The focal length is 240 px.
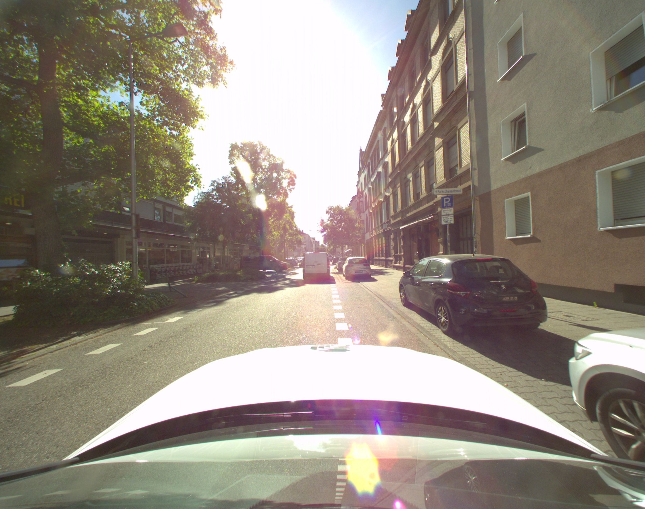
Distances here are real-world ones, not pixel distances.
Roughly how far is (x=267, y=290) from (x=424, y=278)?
770 cm

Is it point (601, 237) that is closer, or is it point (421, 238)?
point (601, 237)

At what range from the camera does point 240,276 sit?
57.4 ft

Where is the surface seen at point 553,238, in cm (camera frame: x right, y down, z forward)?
(645, -41, 687)

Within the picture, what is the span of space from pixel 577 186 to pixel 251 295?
10821mm

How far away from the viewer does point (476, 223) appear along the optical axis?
1024 cm

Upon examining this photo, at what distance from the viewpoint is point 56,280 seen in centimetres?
640

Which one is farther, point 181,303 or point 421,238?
point 421,238

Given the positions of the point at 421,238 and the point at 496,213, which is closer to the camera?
the point at 496,213

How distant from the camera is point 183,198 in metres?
11.1

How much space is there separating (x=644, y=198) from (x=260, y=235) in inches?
1274

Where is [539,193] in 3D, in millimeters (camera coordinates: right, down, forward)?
(6402, -1775, 7280)

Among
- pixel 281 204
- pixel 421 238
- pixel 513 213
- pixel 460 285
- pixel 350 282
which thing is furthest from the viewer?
pixel 281 204

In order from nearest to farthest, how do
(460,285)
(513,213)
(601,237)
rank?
(460,285), (601,237), (513,213)

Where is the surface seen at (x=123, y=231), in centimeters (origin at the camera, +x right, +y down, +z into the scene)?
(-1331, -137, 1578)

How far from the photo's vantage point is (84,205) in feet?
25.2

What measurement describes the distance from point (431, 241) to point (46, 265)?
711 inches

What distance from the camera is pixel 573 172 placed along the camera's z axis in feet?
20.5

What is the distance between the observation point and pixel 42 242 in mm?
7102

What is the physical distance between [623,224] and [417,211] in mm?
11966

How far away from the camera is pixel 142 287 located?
727 cm

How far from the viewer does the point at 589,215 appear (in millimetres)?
5924

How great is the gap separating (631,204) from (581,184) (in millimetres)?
1025
